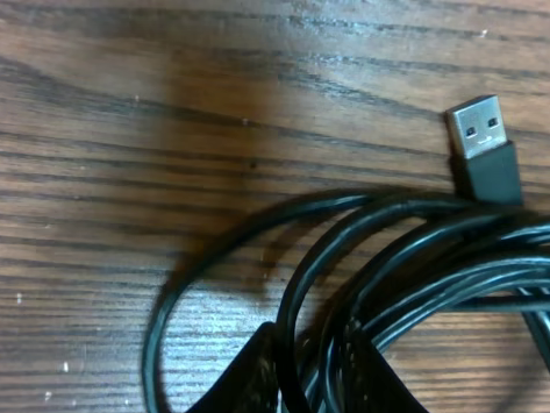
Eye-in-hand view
- What horizontal-and-vertical displacement aligns the gripper with the black USB plug near (484, 155)?
- right: 4.6cm and up: 4.1cm
- How far forward along the gripper's pointing direction does the black USB plug near (484, 155) sit relative to the gripper's fingertips?
- 2.6cm
